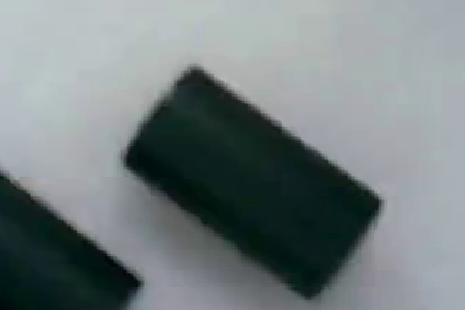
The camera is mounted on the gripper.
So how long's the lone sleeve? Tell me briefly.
Around 0.071 metres, longest side.

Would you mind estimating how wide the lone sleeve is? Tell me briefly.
0.038 metres, roughly.

